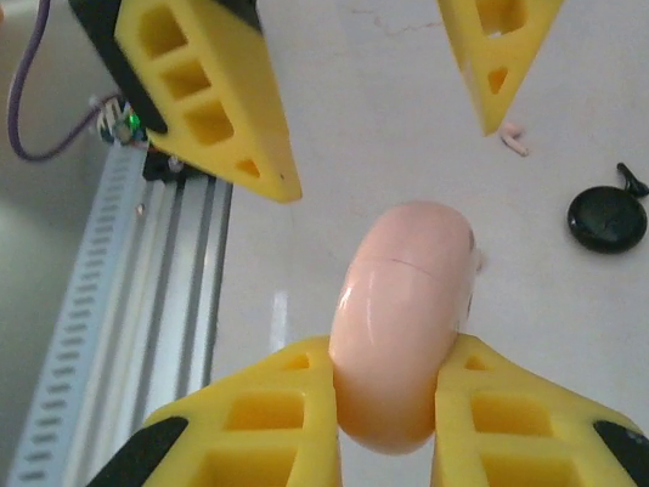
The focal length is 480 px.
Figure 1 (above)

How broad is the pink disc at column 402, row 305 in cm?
That'd be about 2.0 centimetres.
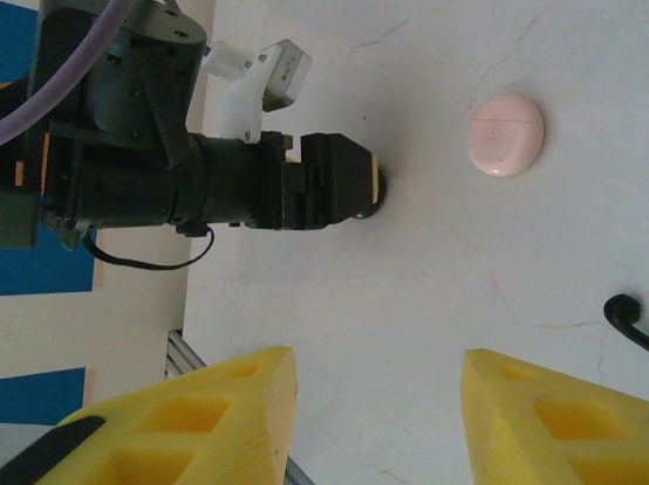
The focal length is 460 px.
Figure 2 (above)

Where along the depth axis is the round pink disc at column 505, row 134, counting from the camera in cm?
Roughly 26.6 centimetres from the viewpoint.
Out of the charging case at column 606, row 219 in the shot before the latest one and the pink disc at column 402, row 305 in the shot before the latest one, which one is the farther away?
The more distant is the charging case.
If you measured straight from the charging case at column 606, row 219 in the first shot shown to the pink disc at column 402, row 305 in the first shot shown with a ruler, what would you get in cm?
Somewhere around 27.8 centimetres.
